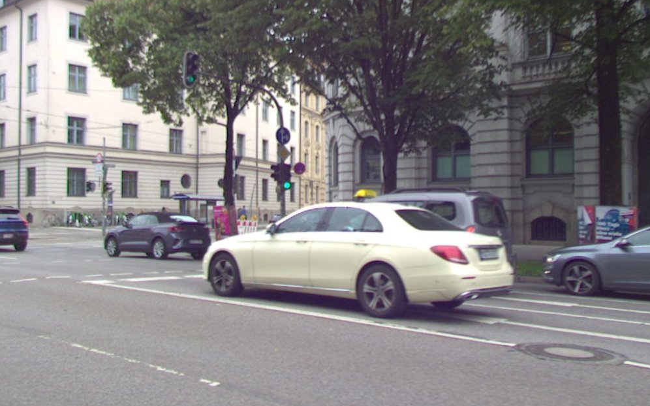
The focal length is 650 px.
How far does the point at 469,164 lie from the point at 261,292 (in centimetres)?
1925

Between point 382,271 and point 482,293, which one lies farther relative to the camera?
point 382,271

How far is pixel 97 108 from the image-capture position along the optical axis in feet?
176

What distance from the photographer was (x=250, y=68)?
74.1 feet

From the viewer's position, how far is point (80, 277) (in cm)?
1326

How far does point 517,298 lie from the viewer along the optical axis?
746 centimetres

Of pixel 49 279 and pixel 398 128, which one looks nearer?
pixel 49 279

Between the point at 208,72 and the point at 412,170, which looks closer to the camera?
the point at 208,72

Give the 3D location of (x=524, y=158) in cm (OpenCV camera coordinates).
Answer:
(781, -168, 2586)

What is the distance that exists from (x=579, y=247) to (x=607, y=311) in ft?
22.7

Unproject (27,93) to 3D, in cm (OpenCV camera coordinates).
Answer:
(-2446, -874, 5252)

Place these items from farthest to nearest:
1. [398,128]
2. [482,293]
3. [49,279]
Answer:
[398,128] > [49,279] > [482,293]

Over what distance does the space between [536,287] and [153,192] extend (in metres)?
53.3

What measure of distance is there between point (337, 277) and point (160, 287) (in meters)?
4.14

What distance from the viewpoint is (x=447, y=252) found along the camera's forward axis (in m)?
7.62

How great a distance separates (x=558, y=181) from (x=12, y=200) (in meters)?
45.2

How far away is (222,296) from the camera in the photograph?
1010cm

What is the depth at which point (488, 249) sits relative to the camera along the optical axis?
744 centimetres

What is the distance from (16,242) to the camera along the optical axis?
881 inches

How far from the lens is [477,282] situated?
736 cm

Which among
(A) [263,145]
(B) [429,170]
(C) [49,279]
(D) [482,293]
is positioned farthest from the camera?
(A) [263,145]

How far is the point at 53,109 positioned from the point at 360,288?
48.5m

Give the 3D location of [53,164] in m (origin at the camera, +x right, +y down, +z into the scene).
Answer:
(-21.45, -2.93, 50.64)
